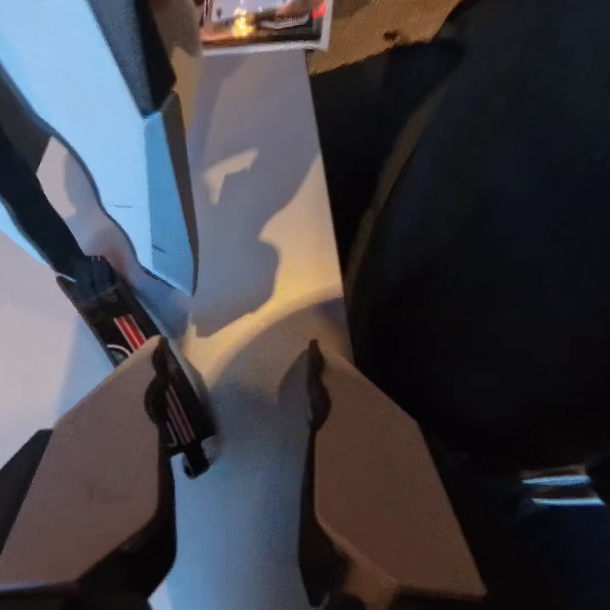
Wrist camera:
Input: depth of the spot at <580, 93>
Use mm.
Output: Approx. 108 millimetres.
Input: ok so the spot at <568, 84> and the spot at <186, 59>, which one is further away from the camera in this shot
Output: The spot at <186, 59>.
Input: what is distance of the spot at <522, 28> to the camera
Use mm.
Output: Approx. 127 millimetres.
Input: Need depth of the spot at <353, 47> from the camera. Use mm.
Output: Approx. 1027 millimetres.
Input: How far is the spot at <138, 477> from where the picture was taken? Use mm.
Output: Approx. 72 millimetres.
